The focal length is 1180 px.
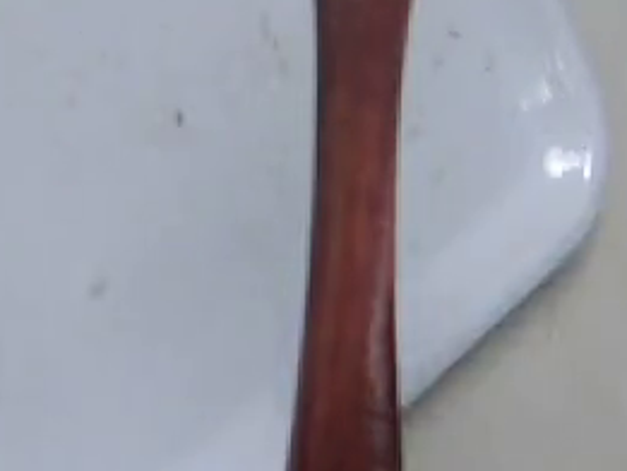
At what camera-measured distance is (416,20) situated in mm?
258

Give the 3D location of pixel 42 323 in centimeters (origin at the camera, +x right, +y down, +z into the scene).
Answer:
(-4.6, 1.5, 20.4)

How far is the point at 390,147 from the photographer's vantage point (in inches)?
4.24

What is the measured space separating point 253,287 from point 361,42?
0.125 metres

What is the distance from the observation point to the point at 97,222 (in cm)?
21.2

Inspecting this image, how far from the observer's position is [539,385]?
27.4 cm

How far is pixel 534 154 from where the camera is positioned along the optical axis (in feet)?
0.900

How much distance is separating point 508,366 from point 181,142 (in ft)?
0.314

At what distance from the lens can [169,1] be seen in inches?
8.81

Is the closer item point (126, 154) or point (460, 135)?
point (126, 154)

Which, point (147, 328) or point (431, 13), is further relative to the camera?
point (431, 13)

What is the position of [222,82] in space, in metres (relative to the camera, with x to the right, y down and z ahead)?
(-0.017, -0.029, 0.229)

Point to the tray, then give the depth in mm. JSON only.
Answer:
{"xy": [15, 193], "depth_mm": 203}

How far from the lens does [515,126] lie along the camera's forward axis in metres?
0.272

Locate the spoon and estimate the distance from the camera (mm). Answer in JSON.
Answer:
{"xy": [351, 243], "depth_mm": 105}

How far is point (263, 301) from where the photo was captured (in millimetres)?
230

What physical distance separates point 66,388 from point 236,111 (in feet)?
0.206

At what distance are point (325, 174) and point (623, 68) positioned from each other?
0.210 m

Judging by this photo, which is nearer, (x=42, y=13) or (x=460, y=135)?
(x=42, y=13)
